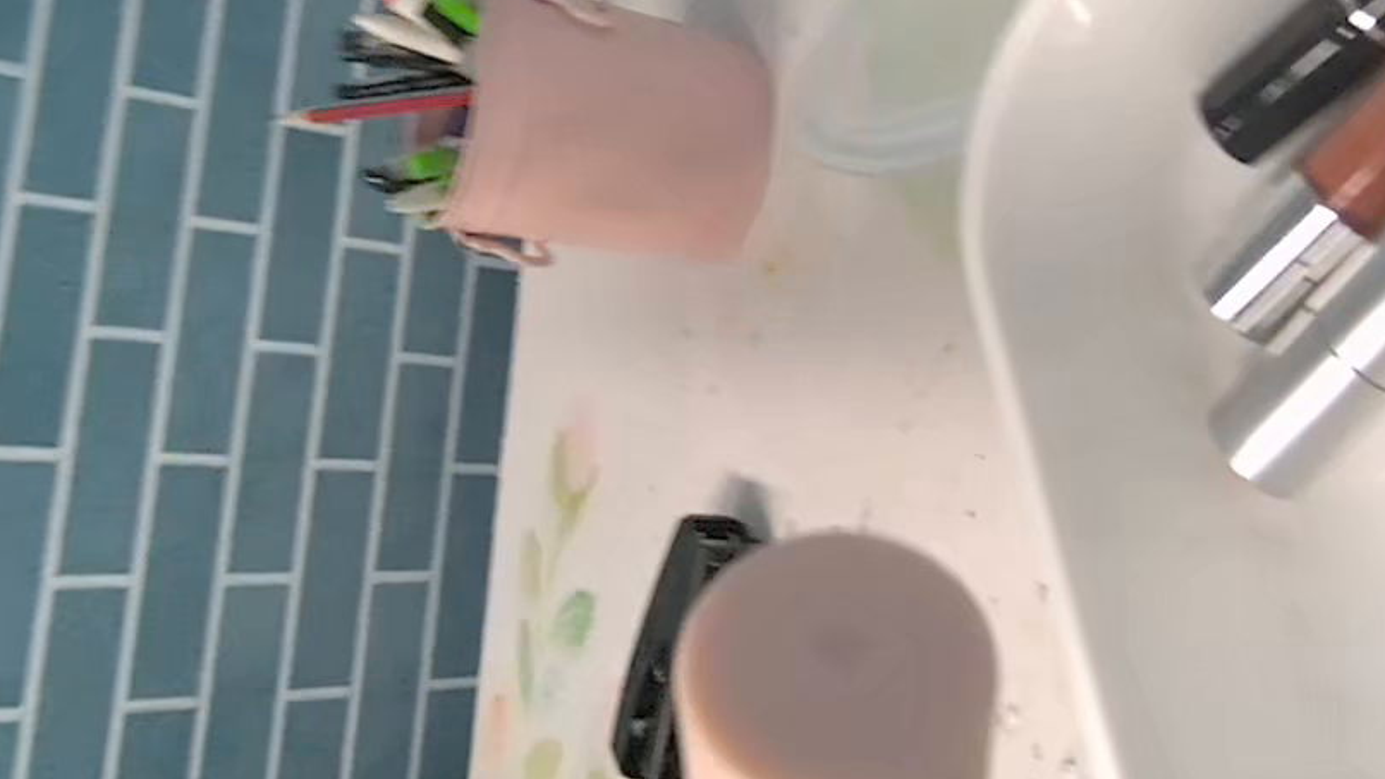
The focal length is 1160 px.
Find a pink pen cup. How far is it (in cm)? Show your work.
Position in the image: (617, 124)
Edge pixels: (474, 100), (770, 149)
Span in pixels = √((770 - 474)² + (149 - 100)²) = 300 px
Actual span ≈ 11.5 cm
Depth = focal length × actual span / span in pixels = 1160 × 11.5 / 300 = 44.5 cm
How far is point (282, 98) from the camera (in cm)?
69.7
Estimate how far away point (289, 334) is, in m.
0.694
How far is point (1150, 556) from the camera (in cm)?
22.5
